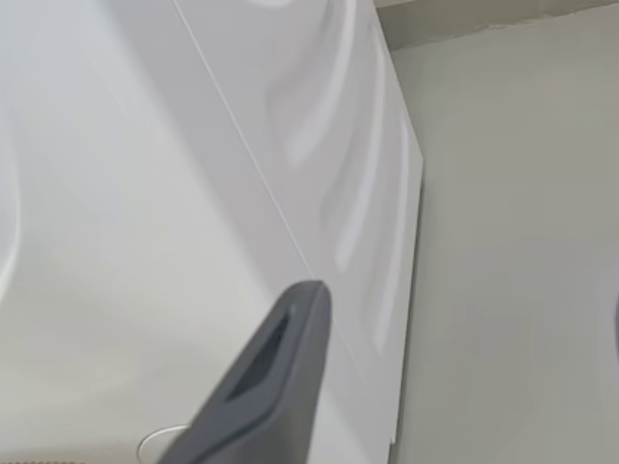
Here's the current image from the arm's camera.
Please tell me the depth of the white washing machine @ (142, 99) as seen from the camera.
315 mm.
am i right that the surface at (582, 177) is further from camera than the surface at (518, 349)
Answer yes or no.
Yes.
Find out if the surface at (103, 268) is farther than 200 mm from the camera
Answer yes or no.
Yes.
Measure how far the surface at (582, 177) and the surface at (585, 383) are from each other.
241 mm.
